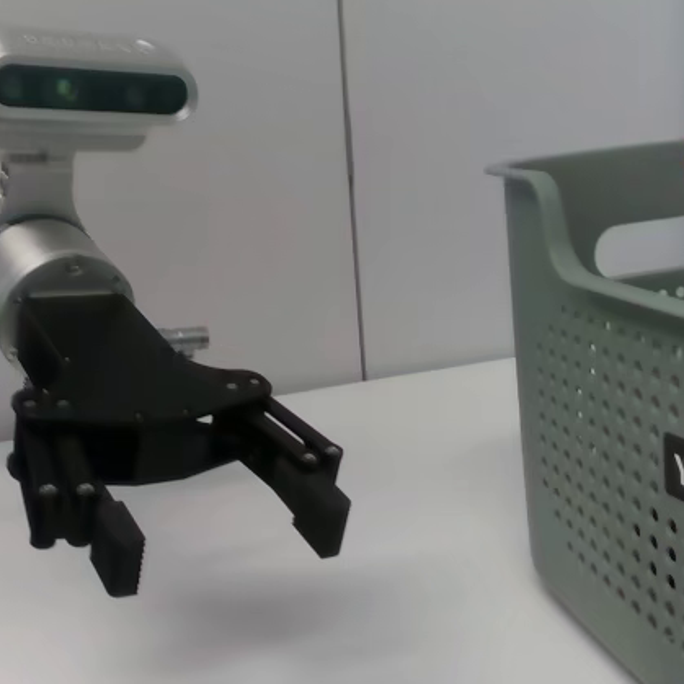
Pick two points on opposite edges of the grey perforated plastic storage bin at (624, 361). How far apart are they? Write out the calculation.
Real size ≈ 22.5 cm
Edges: (611, 151), (611, 652)
Apparent size = 652 - 151 = 501 px
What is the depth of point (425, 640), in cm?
44.0
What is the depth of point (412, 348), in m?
0.83
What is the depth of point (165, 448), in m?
0.37
